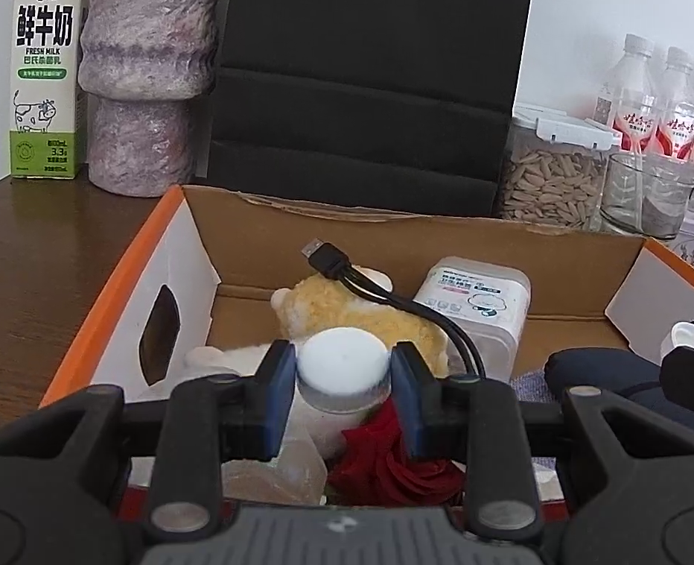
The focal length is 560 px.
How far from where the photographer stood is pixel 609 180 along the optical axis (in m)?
0.47

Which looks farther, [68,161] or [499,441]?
[68,161]

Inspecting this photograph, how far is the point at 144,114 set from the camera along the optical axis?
45.8cm

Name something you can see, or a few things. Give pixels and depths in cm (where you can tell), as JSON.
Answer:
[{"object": "yellow plush toy", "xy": [372, 315], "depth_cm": 24.5}, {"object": "black USB cable", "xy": [350, 274]}, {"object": "white rectangular wipes pack", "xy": [473, 308], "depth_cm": 29.1}]

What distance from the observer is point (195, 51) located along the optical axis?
44.7cm

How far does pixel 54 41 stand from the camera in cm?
44.0

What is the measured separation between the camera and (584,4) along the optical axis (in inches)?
19.81

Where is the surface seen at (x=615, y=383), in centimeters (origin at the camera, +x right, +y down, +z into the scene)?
(13.1, 5.2, 24.8)

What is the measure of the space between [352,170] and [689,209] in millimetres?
370

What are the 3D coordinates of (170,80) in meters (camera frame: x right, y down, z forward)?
(-0.153, -0.170, 0.438)

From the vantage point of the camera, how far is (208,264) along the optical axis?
1.104 feet

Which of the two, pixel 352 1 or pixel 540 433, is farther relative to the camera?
pixel 352 1

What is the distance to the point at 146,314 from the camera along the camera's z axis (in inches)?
8.91

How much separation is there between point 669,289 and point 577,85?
0.31 metres

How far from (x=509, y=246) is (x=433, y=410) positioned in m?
0.27

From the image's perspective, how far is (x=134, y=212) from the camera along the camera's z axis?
461 millimetres

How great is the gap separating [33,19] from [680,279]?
0.58 meters

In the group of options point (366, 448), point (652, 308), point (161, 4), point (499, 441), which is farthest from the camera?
point (161, 4)
